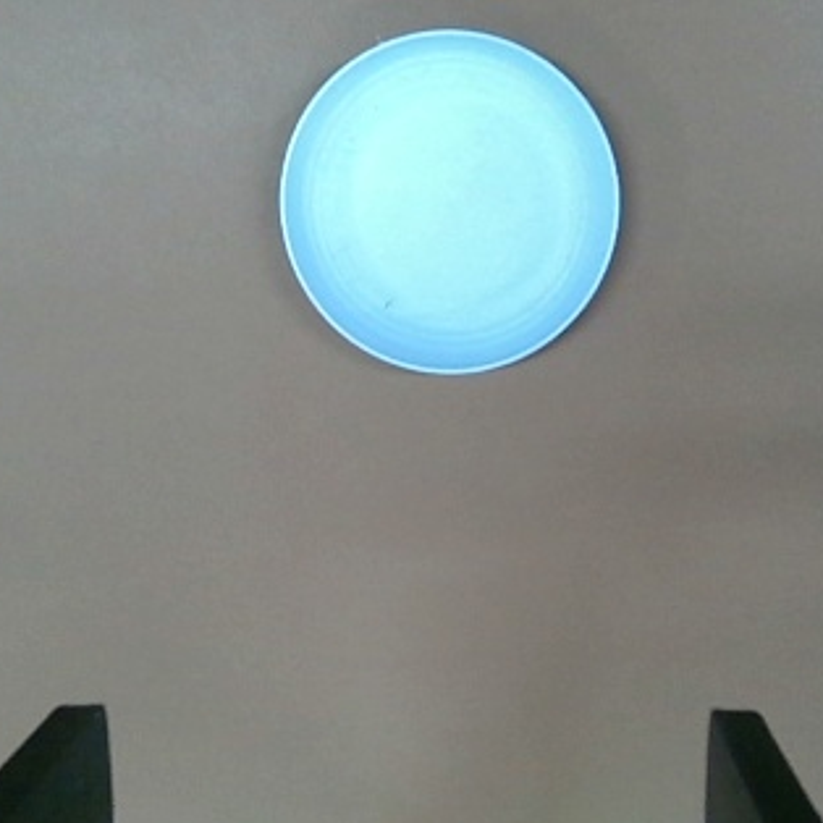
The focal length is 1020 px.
### The blue plate — how wide is it in reality? Measure in cm. Answer in JSON.
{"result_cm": 19.8}

### camera to the blue plate distance pls
Measure in cm. Answer in JSON.
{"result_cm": 61.5}

